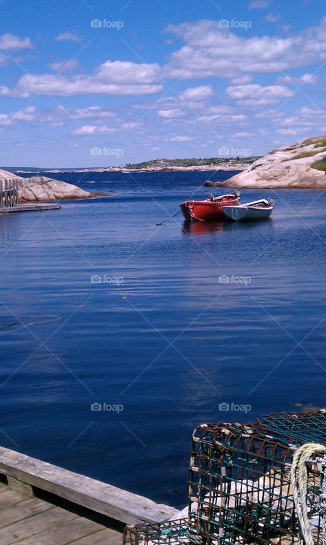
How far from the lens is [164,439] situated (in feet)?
35.9

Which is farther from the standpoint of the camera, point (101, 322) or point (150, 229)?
point (150, 229)

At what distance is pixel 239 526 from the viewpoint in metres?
4.26

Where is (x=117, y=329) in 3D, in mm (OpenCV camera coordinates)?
(-1097, 1382, 18130)

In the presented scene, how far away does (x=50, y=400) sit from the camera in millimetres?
12804

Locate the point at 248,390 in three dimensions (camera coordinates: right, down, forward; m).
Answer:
(1.50, 2.08, 13.19)

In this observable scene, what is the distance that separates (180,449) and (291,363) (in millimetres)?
5029

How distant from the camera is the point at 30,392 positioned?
43.7 ft

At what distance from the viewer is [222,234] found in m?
50.8

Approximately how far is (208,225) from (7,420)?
150 ft

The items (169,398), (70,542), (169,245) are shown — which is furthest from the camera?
(169,245)

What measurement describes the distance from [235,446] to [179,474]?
593 cm

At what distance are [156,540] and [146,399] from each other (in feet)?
26.7

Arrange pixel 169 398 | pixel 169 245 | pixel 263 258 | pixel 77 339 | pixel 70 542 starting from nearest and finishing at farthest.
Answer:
pixel 70 542
pixel 169 398
pixel 77 339
pixel 263 258
pixel 169 245

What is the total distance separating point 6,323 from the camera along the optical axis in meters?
19.1

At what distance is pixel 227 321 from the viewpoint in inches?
760

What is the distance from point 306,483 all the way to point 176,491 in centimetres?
605

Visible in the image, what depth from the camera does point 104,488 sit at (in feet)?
19.2

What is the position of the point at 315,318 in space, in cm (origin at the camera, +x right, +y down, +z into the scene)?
(396, 119, 1936)

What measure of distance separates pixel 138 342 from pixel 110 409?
178 inches

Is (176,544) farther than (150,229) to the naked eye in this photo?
No

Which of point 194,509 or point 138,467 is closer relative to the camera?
point 194,509

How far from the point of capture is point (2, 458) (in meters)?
6.57
